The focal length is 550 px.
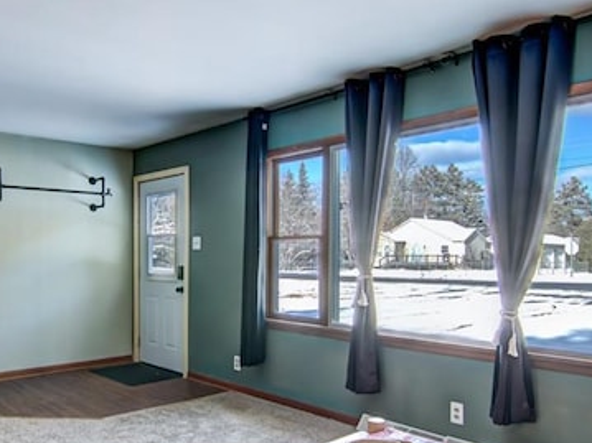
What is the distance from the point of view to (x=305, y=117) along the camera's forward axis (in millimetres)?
4297

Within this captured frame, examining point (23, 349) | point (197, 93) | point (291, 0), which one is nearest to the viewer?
point (291, 0)

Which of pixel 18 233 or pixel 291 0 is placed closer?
pixel 291 0

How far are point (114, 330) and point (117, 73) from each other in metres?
3.14

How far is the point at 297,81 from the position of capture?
387 centimetres

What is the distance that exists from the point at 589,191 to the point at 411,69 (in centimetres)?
129

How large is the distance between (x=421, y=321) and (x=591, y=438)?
111 cm

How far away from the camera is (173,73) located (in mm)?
3574

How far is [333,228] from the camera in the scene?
411 cm

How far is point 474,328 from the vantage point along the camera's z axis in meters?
3.40

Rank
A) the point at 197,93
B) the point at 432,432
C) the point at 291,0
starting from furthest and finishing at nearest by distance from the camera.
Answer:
the point at 197,93
the point at 432,432
the point at 291,0

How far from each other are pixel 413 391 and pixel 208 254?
90.6 inches

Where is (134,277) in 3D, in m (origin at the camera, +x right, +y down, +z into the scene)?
(-1.79, 0.62, 5.87)

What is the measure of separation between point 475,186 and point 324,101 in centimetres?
131

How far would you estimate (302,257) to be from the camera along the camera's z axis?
14.2ft

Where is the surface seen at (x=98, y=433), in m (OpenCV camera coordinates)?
(-1.30, 1.39, 3.39)

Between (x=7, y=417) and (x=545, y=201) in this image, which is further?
(x=7, y=417)

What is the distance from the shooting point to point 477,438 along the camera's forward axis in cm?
322

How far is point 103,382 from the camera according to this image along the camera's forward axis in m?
4.79

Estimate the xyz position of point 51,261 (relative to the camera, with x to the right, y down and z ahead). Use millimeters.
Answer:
(-2450, 393, 5259)

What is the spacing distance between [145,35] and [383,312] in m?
2.28

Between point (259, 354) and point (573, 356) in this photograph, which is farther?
point (259, 354)

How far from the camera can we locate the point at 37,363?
5.08 metres
